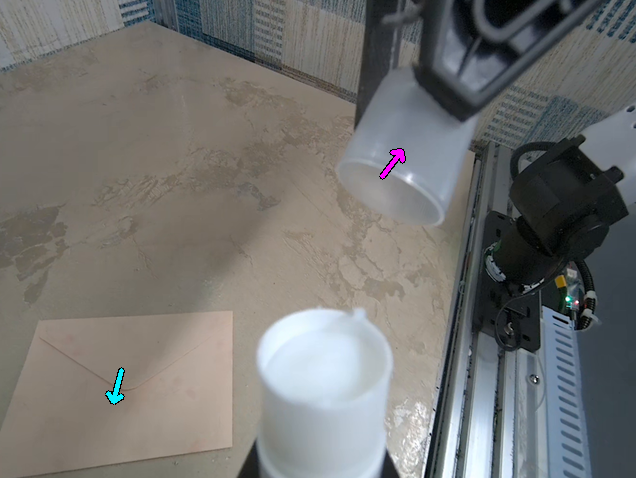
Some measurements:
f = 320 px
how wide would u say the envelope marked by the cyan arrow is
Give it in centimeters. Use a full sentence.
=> The estimated width of the envelope marked by the cyan arrow is 11.4 cm.
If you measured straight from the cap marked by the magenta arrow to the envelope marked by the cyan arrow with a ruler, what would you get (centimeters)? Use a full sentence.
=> As the crow flies, the cap marked by the magenta arrow to the envelope marked by the cyan arrow is 28.6 cm.
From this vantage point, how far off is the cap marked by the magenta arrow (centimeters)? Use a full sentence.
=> The camera is separated from the cap marked by the magenta arrow by 6.7 cm.
